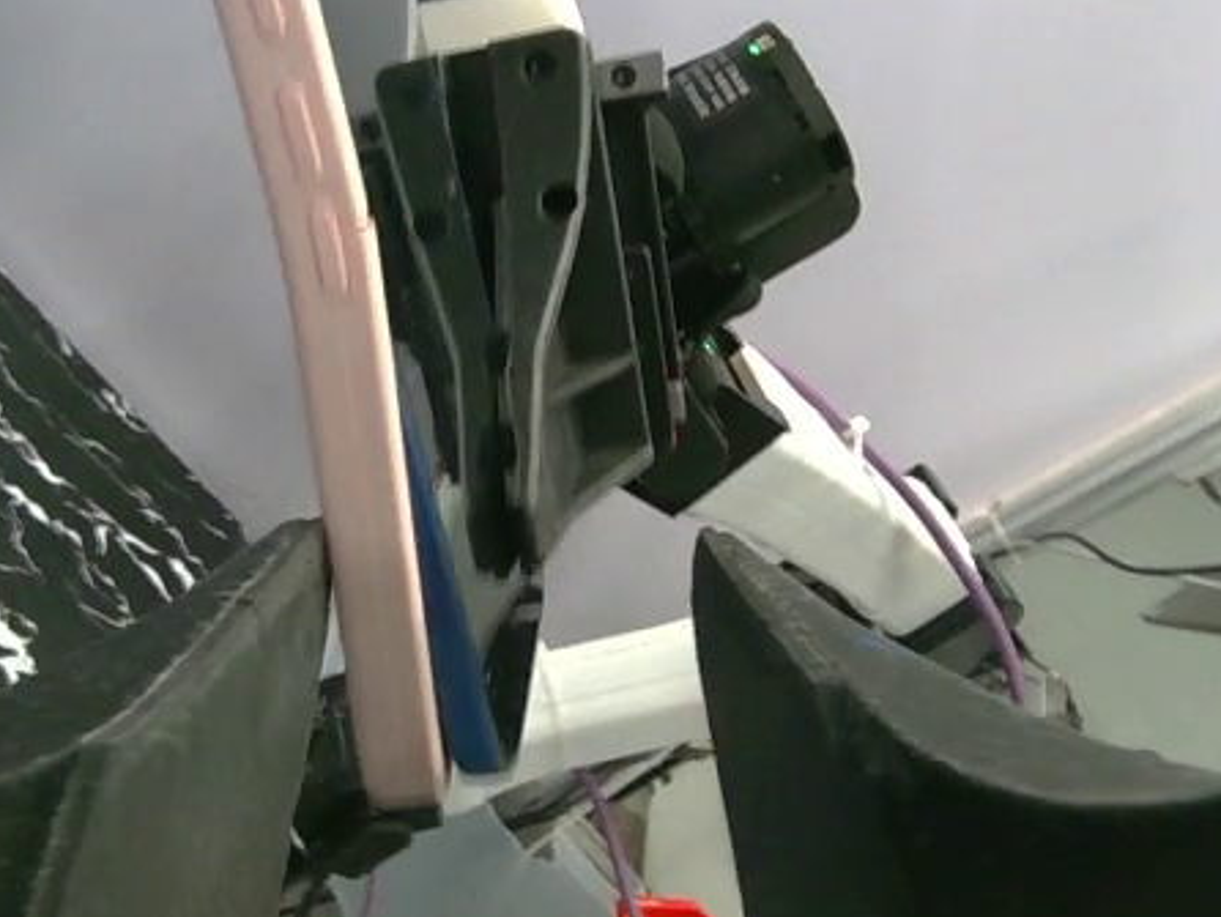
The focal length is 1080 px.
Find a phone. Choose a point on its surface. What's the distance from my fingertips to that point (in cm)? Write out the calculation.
Where the fingertips would meet: at (508, 550), depth ≈ 14.9 cm
Phone: at (351, 480), depth ≈ 13.9 cm
Forward = object depth − fingertip depth = 13.9 − 14.9 = -1.0 cm
Right of the fingertips ≈ -2.0 cm
Down from the fingertips ≈ -1.0 cm
Distance = √(forward² + right² + down²) = √((-1.0)² + (-2.0)² + (-1.0)²) = 2.4 cm
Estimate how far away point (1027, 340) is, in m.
0.756
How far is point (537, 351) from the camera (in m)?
0.204
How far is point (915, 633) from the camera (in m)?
0.510
